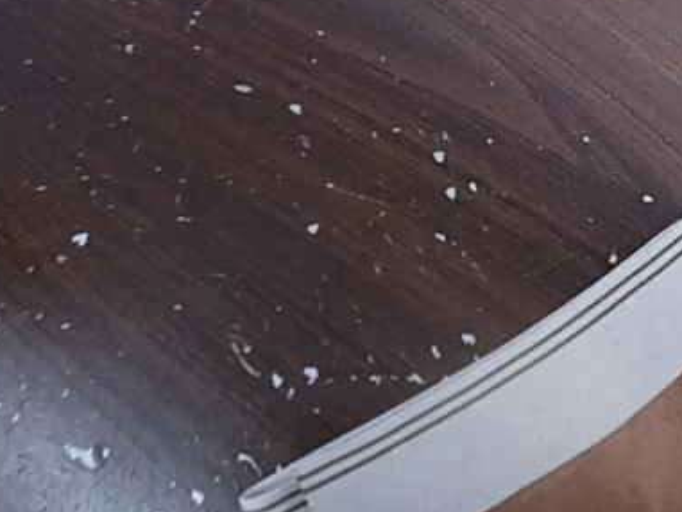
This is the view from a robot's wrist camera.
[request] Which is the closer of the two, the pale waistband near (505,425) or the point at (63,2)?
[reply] Should be the pale waistband near (505,425).
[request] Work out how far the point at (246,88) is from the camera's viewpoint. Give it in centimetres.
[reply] The point at (246,88) sits about 19.1 cm away.
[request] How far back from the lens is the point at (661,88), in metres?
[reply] Approximately 0.193 m.
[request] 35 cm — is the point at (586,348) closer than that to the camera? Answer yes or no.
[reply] yes
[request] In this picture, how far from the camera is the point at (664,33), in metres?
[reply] It's about 0.199 m away.
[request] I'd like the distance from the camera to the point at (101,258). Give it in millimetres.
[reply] I'd say 177 mm.
